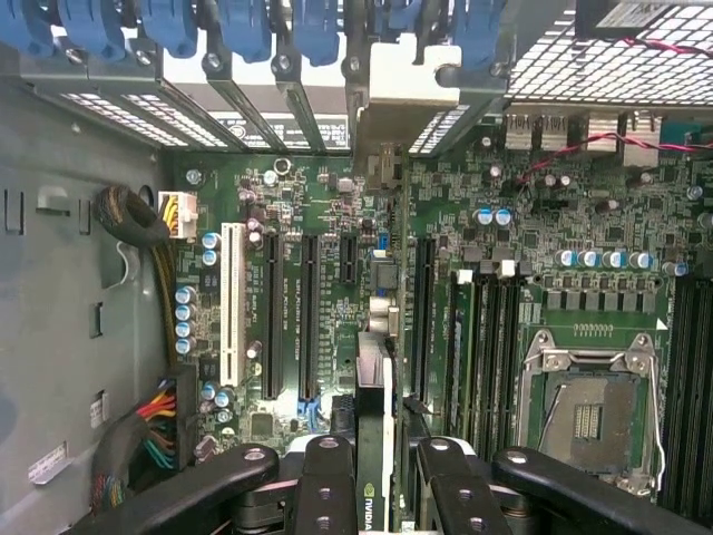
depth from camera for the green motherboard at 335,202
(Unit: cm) The green motherboard at 335,202 sits about 23.7 cm away.
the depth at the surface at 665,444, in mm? About 244 mm.
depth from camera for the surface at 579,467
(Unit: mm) 245 mm.
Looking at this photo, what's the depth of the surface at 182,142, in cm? Roughly 21.5 cm.
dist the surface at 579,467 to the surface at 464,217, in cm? ~15.5 cm
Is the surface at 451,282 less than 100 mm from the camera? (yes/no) No
